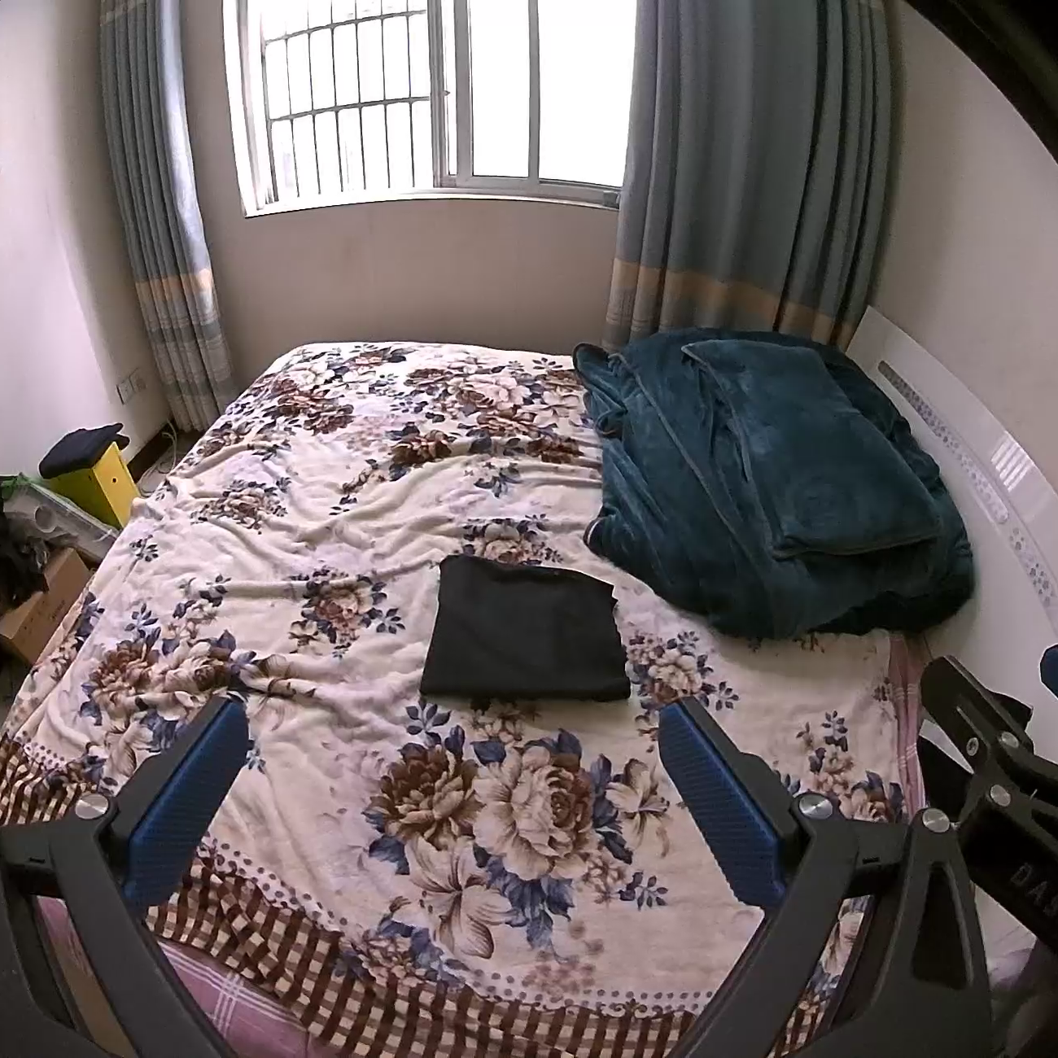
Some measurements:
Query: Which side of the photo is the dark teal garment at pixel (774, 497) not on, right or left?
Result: Left
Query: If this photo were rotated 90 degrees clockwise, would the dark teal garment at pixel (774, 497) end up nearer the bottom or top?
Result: Bottom
